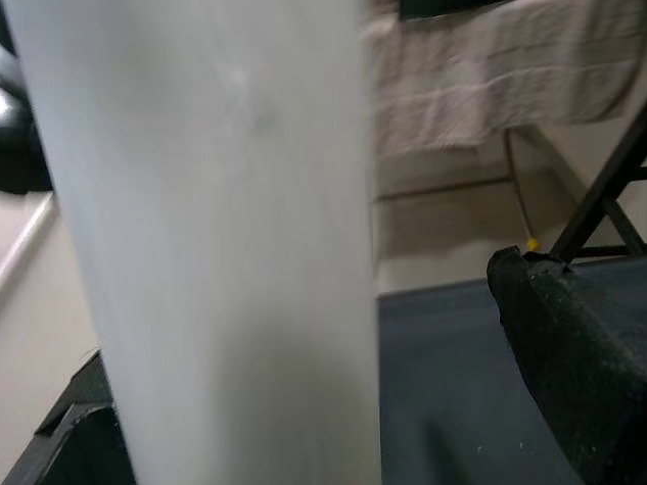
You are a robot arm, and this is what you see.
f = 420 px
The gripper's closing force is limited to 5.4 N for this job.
### Depth-wise, the point at 96,387 or the point at 545,82: which comes first?
The point at 96,387.

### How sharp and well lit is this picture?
The picture is rather dim and soft, with blur on the pale object up close.

### please estimate depth for the point at 448,47
Round it.
Approx. 62 cm.

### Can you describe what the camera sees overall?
A smooth, pale grey-white object fills much of the view, with dark gripper parts at the edges. Behind it are a dark grey surface, a striped beige cloth hanging down, and some thin dark legs or bars. A light-coloured floor and wall are also visible.

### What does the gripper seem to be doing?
Holding or approaching a pale object

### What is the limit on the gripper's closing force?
The closing force is limited to 5.4 N.

### Give the depth of the striped beige towel at 497,89 relative to the camera. Round it.
Approx. 65 cm.

